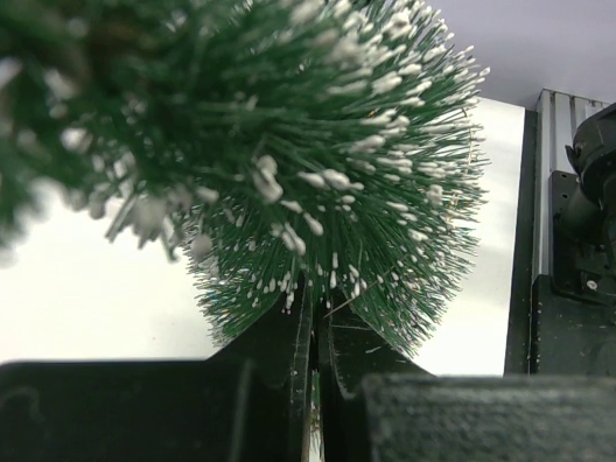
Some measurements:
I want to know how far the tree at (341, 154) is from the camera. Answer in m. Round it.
0.10 m from the camera.
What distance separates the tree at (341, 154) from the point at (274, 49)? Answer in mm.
Best guess: 25 mm.
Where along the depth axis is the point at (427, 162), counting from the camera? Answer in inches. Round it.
Estimated at 4 in.
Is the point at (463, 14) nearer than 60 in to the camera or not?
Yes
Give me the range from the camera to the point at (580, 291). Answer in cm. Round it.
About 46 cm from the camera.
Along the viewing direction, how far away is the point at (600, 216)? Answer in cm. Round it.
Its depth is about 46 cm.
